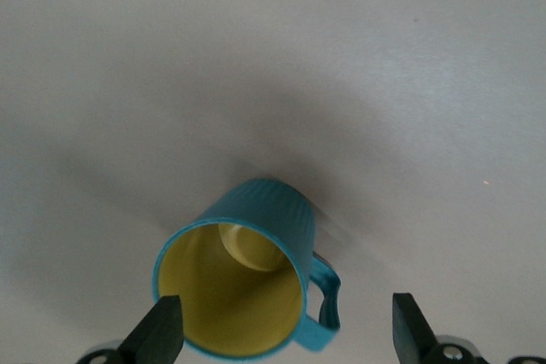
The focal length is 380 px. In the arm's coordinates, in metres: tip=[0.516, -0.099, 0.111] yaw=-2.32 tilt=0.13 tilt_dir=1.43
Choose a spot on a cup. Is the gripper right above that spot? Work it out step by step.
Cup: pixel (242, 266)
Spot straight below the gripper: (299, 260)
Offset right in the image ≈ -0.055 m
Offset up in the image ≈ -0.040 m
Image right, in the arm's axes = (cos(yaw), sin(yaw)) = (cos(-2.32), sin(-2.32)) = (-0.681, -0.732)
Image up, in the arm's axes = (-sin(yaw), cos(yaw)) = (0.732, -0.681)
Move = offset right × image right + offset up × image up = -0.055 × (-0.681, -0.732) + (-0.040) × (0.732, -0.681) = (0.008, 0.068) m
New position = tip + move = (0.516, -0.099) + (0.008, 0.068) = (0.524, -0.031) m
Length of the move = √(0.008² + 0.068²) = 0.068 m
Lined up (within 0.02 m)? 0.068 ≥ 0.02, so no
